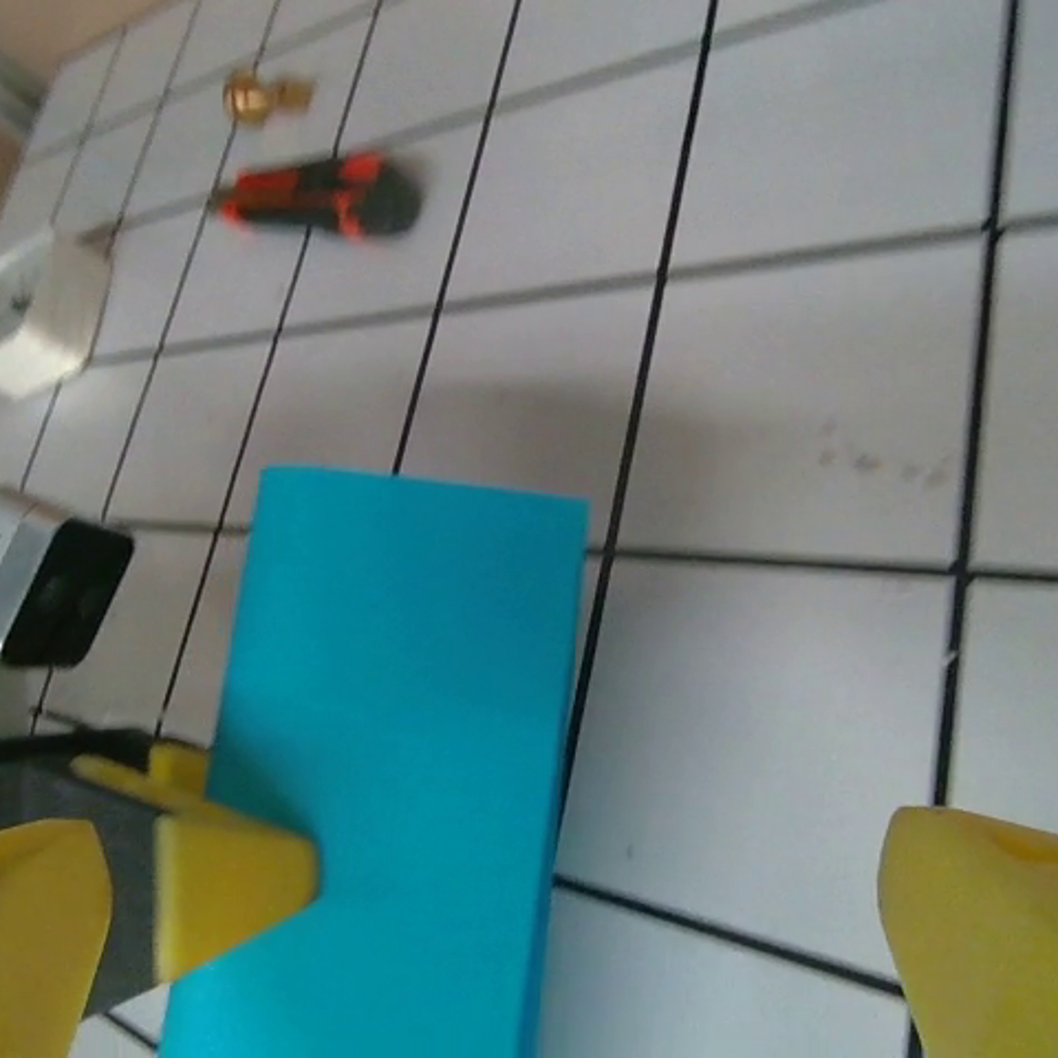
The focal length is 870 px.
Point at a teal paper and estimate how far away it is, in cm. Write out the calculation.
Location: (397, 684)
Edges: (211, 760), (555, 795)
Size in pixels = √((555 − 211)² + (795 − 760)²) = 346 px
Physical size ≈ 8.6 cm
Distance = focal length × physical size / size in pixels = 870 × 8.6 / 346 = 21.6 cm
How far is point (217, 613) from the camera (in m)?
0.38
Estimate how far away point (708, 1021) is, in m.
0.22
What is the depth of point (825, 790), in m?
0.22
